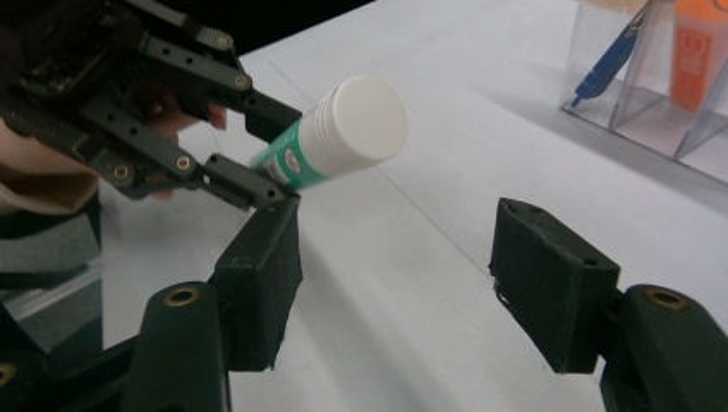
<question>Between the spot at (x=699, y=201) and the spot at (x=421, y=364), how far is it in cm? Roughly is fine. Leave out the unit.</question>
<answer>18</answer>
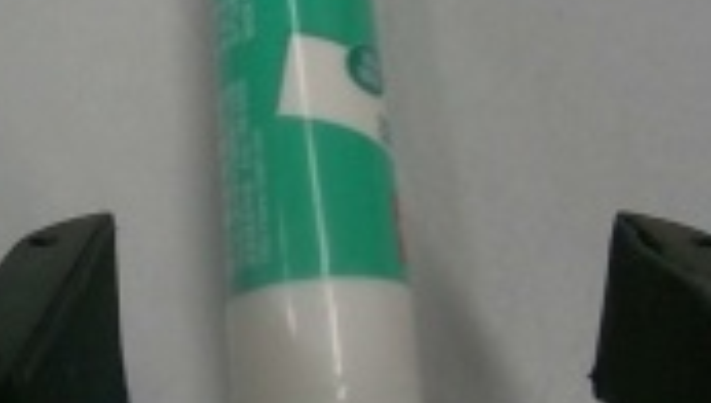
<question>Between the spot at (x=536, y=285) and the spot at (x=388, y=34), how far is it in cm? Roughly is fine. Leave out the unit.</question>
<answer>5</answer>
